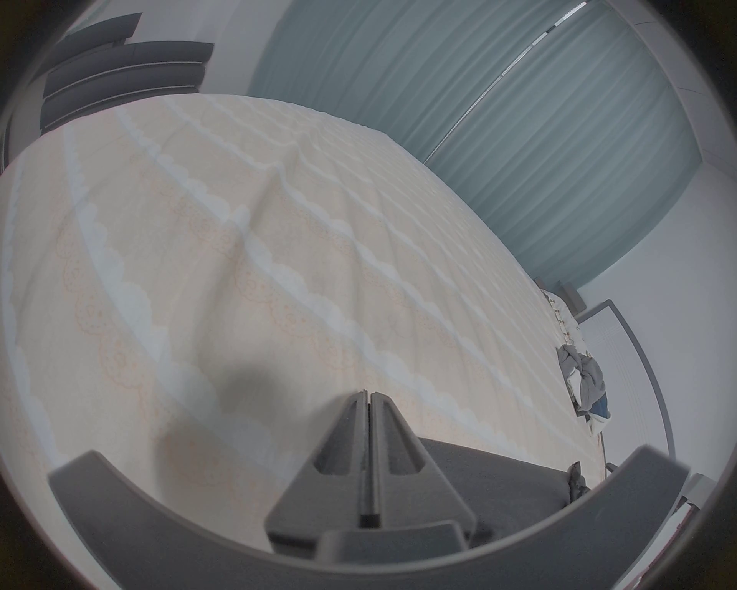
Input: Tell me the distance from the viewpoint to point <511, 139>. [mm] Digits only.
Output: 895
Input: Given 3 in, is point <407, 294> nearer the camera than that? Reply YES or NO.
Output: NO
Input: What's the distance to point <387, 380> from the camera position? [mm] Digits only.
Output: 116
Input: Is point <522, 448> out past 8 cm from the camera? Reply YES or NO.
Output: YES
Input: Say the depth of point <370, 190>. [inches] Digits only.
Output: 10.3
